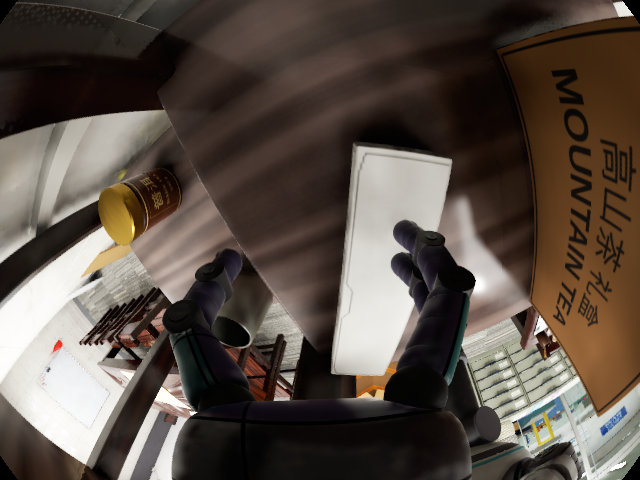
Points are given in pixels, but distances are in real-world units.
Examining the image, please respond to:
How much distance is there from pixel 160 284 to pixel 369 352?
442 mm

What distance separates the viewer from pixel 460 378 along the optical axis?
410 mm

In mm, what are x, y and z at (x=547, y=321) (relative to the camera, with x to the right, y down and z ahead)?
(192, 69, 120)

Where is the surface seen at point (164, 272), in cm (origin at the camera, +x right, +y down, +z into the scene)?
(-30.3, 6.3, 38.0)

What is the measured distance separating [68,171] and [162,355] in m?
0.351

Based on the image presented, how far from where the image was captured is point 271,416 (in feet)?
0.092

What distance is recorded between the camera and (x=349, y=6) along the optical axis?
3.04 inches

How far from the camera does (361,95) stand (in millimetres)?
102

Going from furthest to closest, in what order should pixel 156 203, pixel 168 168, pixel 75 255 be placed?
pixel 75 255 → pixel 168 168 → pixel 156 203

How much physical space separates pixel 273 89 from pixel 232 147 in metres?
0.040

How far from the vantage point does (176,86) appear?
0.334 ft

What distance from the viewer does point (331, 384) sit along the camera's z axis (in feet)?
0.538

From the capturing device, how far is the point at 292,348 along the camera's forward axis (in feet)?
6.713

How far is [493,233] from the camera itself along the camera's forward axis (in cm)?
12.8

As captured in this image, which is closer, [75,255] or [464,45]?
[464,45]

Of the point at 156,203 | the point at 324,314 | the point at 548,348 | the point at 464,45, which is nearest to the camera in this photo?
the point at 464,45

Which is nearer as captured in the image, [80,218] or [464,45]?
[464,45]

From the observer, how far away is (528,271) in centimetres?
13.9

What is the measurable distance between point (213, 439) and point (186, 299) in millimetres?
50

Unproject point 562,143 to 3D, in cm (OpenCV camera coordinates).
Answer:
(12.4, -4.9, 6.4)

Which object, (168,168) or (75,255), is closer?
(168,168)

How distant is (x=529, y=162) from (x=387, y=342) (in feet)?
0.513

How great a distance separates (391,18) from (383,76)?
0.037 meters
